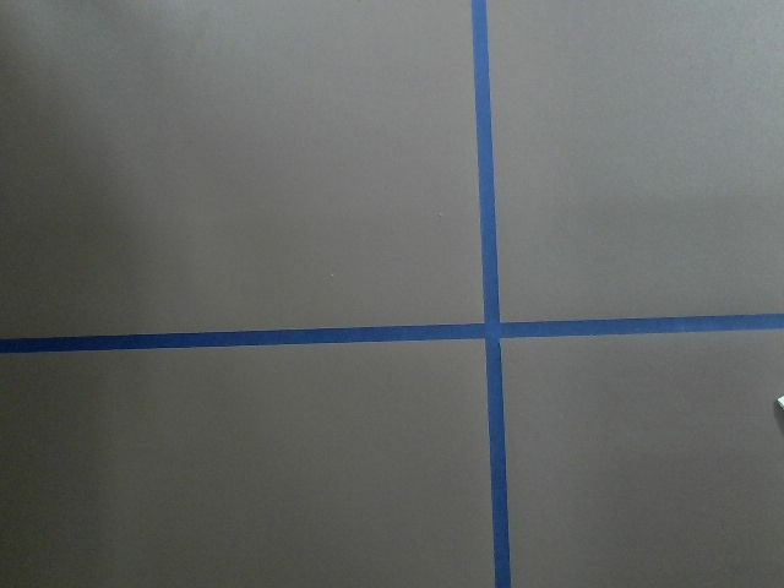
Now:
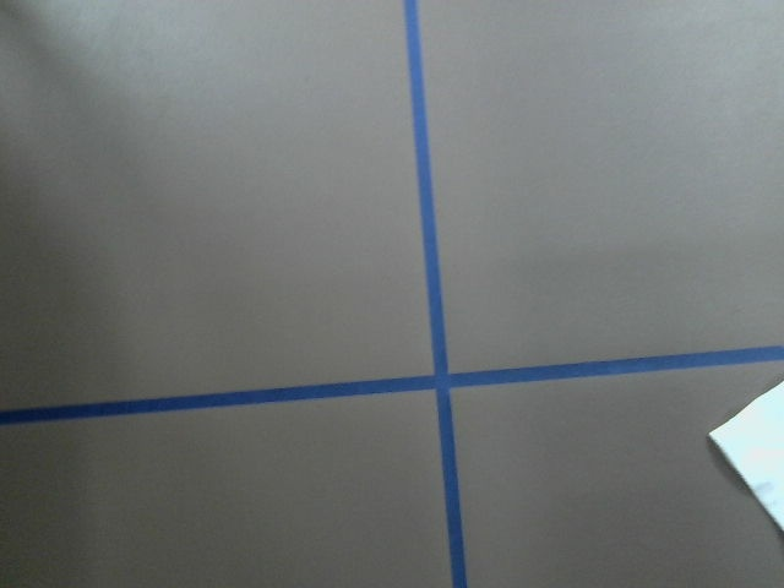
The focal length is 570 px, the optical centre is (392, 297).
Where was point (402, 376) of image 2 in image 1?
[450, 323]
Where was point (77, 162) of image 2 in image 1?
[111, 79]
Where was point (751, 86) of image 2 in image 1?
out of view
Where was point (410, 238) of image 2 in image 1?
[466, 176]
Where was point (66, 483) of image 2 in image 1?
[89, 417]
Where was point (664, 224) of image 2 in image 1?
[742, 174]
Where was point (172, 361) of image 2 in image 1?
[205, 296]
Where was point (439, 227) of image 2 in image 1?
[497, 165]
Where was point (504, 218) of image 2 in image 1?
[568, 159]
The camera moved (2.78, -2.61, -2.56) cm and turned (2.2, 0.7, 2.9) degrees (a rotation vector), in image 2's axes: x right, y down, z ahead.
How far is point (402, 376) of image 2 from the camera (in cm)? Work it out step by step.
Match in image 1: (450, 323)
Lens distortion: small
With the camera's turn undone = (450, 323) rotated by (-2.2, -0.7, -2.9) degrees = (445, 342)
Disparity in x = 445 − 402 = 43 px
Pixels from centre = 445 − 392 = 53 px
Depth = (focal length × move right − pixels from centre × move ahead) / disparity = (570 × 2.78 − 53 × (-2.56)) / 43 = (1584.6 − (-135.68)) / 43 = 1720.28 / 43 = 40.0 cm
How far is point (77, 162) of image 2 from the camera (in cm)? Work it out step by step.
Match in image 1: (111, 79)
Lens distortion: small
With the camera's turn undone = (111, 79) rotated by (-2.2, -0.7, -2.9) degrees = (96, 117)
Disparity in y = 117 − 162 = -45 px
Pixels from centre = 117 − 297 = -180 px
Depth = (focal length × move down − pixels from centre × move ahead) / disparity = (570 × (-2.61) − (-180) × (-2.56)) / (-45) = (-1487.7 − 460.8) / (-45) = -1948.5 / (-45) = 43.3 cm
